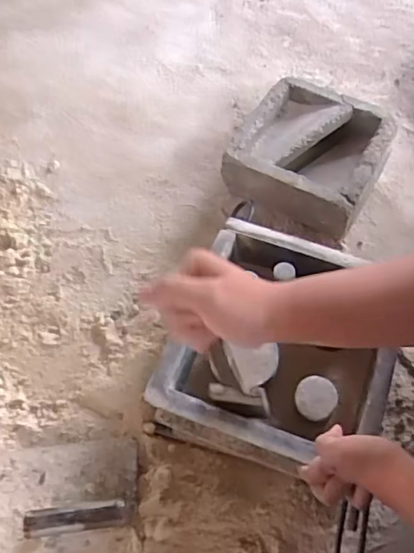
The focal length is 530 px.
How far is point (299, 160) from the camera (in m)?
0.754
